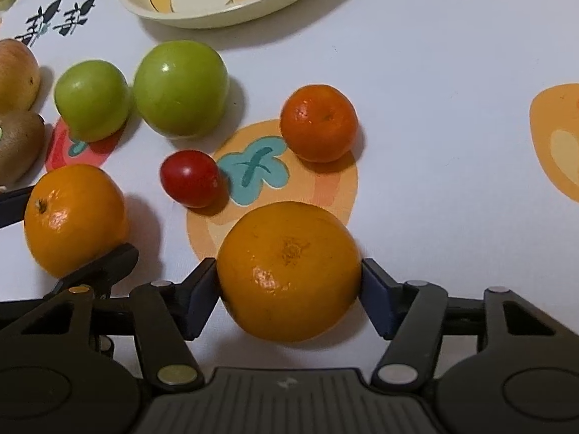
Q: Versus the small orange fruit near x=286, y=263, is the green apple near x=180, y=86 further right or further left in the image? Return JSON.
A: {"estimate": "left"}
Q: Horizontal direction for moving the fruit-printed white cloth near x=507, y=68 to the small orange fruit near x=286, y=263? (left/right)
Return JSON.
A: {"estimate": "left"}
Q: As seen in the frame, should the small orange fruit near x=286, y=263 be carried up or down to reach the fruit-printed white cloth near x=507, y=68? Return JSON.
A: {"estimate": "up"}
Q: To place the small orange fruit near x=286, y=263 at the green apple, would a person move it down or up in the picture? Return JSON.
A: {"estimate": "up"}
